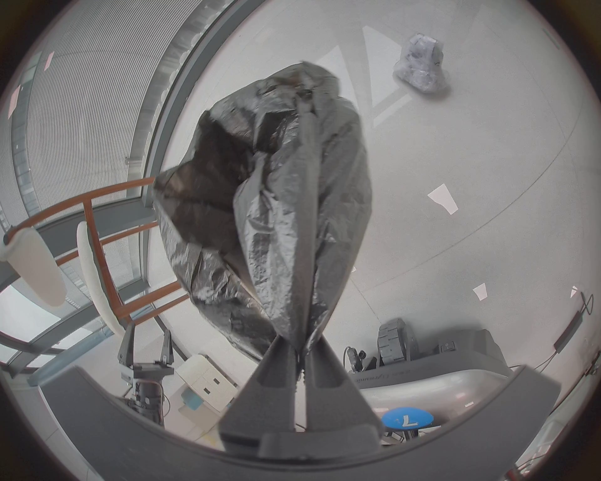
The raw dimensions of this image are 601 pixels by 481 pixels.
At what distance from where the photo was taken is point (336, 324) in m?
0.46

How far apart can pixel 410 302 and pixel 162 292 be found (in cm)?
64.9

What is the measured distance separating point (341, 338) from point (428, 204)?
45.3 cm

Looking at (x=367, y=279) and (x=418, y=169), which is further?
(x=367, y=279)

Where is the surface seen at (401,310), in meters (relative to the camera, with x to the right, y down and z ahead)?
(0.263, 0.175, 0.350)

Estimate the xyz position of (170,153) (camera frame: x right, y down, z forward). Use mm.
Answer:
(-588, -401, 553)

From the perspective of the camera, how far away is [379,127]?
0.851 feet

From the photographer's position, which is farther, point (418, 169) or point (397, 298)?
point (397, 298)

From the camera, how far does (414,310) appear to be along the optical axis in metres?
0.33

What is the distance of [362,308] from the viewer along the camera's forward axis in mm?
400

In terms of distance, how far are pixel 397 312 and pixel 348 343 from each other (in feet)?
0.67

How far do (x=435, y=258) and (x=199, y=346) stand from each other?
1.92 metres

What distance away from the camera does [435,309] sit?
12.10 inches

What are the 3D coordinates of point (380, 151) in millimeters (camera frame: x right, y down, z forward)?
(163, -182, 275)

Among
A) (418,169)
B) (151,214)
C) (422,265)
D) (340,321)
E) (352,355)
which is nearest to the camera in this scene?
(418,169)

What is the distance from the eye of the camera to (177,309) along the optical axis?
117.0cm

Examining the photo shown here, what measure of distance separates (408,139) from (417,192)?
4.14 inches

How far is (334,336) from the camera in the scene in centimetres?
47.5

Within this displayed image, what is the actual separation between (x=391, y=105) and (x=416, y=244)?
0.960ft

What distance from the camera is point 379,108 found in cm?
24.5

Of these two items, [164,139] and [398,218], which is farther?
[164,139]

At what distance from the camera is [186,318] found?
110.5 centimetres

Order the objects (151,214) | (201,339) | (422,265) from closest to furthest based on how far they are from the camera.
(422,265) < (151,214) < (201,339)
